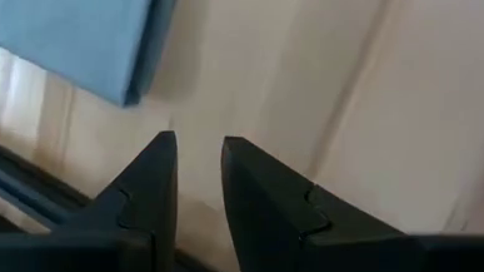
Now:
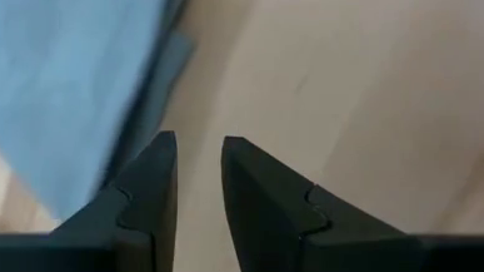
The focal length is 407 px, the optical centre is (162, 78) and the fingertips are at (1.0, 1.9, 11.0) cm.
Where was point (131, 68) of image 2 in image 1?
out of view
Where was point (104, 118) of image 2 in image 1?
[129, 22]
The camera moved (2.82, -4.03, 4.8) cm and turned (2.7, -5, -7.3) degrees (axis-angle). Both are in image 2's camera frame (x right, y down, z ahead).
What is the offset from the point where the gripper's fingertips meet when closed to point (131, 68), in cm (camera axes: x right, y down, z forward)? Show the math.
In image 1: out of view, so can't triangulate
Depth ≈ 14.7 cm
Right of the camera = (x - centre x) * depth / focal length = (131 - 162) * 14.7 / 407 = -1.1 cm
Down from the camera = (y - centre y) * depth / focal length = (68 - 78) * 14.7 / 407 = -0.4 cm
From the fingertips = (right, down, depth) - fingertips = (-1.1, -0.4, 14.7) - (1.0, 1.9, 11.0) = (-2.1, -2.3, 3.7) cm
Between the fingers? no
